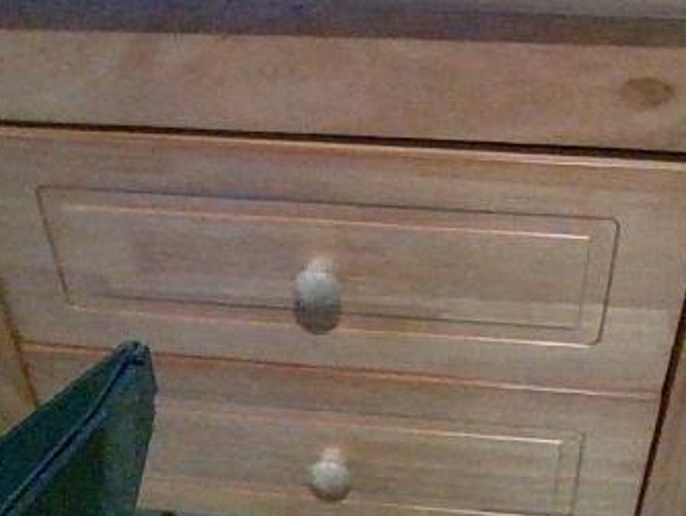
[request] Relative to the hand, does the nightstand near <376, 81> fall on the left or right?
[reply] For the nightstand near <376, 81>, it's left.
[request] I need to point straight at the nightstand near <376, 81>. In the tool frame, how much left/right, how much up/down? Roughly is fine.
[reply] It's 3 cm to the left and 7 cm down.
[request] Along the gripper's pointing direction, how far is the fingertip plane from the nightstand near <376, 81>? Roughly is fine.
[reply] 26 cm in the pointing direction.
